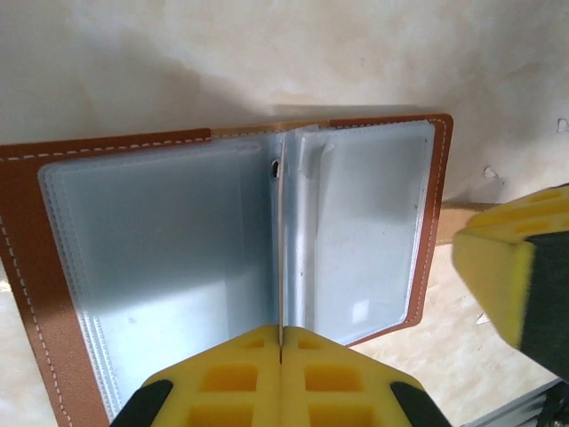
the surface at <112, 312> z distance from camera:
110 millimetres.
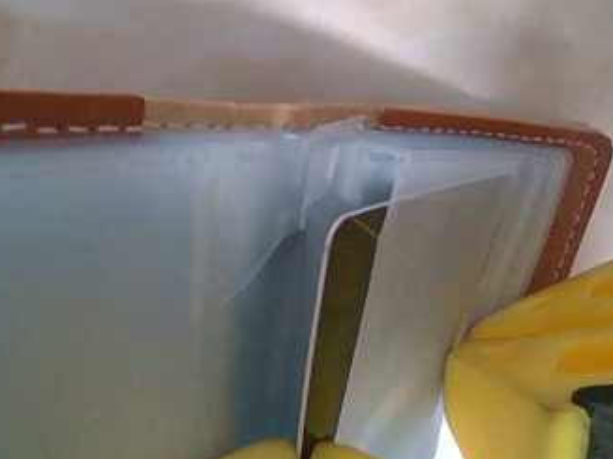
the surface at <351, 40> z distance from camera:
102 millimetres.
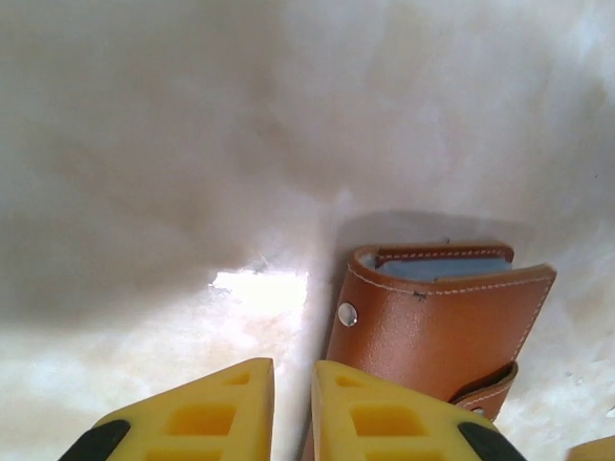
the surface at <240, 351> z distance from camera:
122 millimetres.
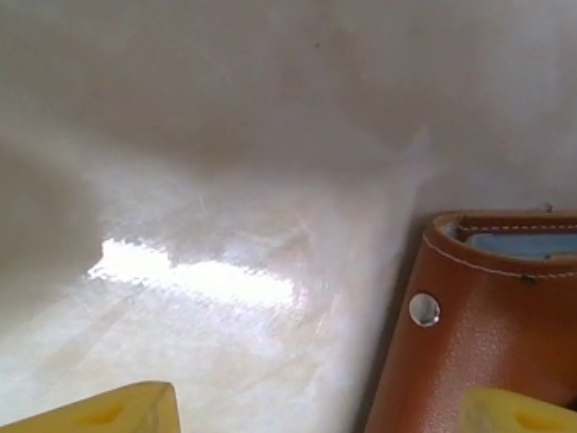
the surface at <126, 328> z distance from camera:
119 millimetres.
